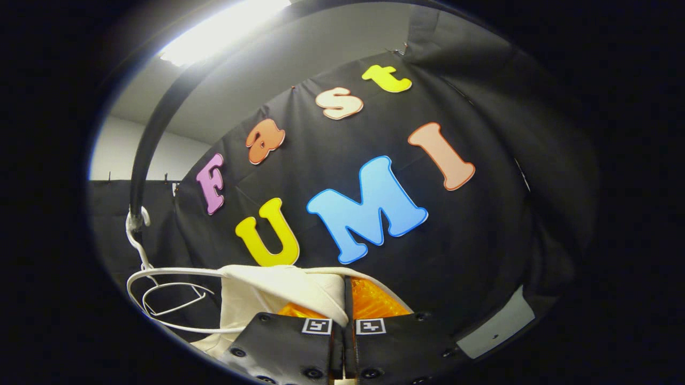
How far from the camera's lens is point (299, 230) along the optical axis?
0.63m

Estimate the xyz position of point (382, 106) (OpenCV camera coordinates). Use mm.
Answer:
(165, -439, 629)

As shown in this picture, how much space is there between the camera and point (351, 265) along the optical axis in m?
0.57

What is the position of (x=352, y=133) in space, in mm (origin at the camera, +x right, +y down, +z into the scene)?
(36, -281, 633)

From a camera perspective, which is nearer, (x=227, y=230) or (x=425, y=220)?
(x=425, y=220)

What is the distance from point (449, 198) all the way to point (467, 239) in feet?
0.66

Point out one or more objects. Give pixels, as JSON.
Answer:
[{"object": "garment", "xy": [279, 286]}, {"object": "rail", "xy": [155, 133]}]

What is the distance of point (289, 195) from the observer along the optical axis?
2.150 feet

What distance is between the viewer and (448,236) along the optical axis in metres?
0.53

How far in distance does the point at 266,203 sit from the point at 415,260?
0.64 metres

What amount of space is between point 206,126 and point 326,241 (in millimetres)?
2178

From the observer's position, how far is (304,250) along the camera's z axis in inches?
24.26

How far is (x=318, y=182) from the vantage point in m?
0.63

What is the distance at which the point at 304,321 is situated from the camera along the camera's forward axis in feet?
0.21

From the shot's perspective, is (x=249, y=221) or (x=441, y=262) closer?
(x=441, y=262)

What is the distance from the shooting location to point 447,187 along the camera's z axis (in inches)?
21.21

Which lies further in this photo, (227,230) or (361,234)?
(227,230)

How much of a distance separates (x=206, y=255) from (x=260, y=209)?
551 millimetres
